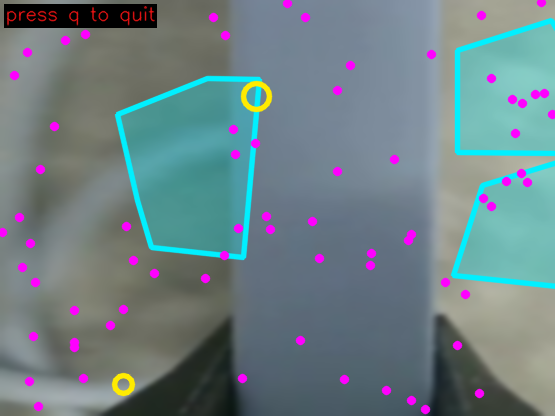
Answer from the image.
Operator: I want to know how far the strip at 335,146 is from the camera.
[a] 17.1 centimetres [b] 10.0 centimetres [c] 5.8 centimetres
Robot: b
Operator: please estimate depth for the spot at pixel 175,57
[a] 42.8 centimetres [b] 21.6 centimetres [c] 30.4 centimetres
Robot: b
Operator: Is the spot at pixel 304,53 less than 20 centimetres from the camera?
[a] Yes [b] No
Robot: a
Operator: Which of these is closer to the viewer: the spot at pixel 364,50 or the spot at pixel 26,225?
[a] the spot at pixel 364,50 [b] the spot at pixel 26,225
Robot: a
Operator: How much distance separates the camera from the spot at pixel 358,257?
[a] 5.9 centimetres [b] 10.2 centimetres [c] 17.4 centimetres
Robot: b
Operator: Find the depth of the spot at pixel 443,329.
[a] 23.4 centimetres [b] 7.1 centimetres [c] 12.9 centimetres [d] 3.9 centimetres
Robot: c
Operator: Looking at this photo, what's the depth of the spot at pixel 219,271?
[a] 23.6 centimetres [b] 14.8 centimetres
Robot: a
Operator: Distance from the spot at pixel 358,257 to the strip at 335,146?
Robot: 1.4 centimetres
